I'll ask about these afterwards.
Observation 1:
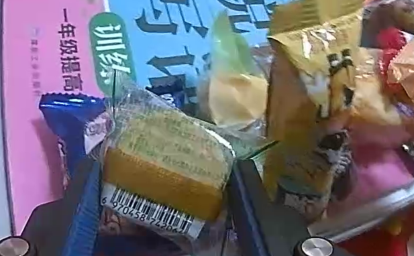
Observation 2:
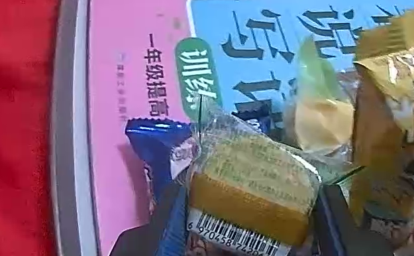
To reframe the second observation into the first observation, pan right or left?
right
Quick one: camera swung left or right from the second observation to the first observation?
right
